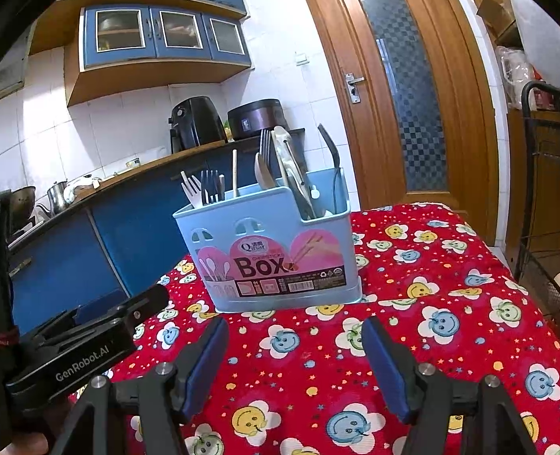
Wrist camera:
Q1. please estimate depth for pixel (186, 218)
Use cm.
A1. 25.7

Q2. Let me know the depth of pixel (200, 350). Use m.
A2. 0.083

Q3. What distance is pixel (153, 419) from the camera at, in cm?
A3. 4.6

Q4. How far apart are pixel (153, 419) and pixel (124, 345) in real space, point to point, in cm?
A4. 6.6

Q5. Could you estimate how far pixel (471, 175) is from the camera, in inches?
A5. 39.6

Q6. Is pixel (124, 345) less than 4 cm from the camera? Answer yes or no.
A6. No.

